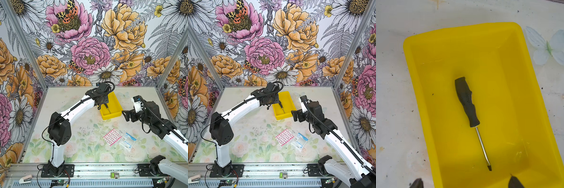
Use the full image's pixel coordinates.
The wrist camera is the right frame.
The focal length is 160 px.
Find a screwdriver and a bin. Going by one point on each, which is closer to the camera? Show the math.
Screwdriver: at (473, 117), depth ≈ 26.4 cm
Bin: at (462, 41), depth ≈ 24.0 cm
Depths: 24.0 < 26.4
Answer: bin
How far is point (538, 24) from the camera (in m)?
0.357
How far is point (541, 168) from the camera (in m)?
0.256
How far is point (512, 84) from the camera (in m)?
0.293
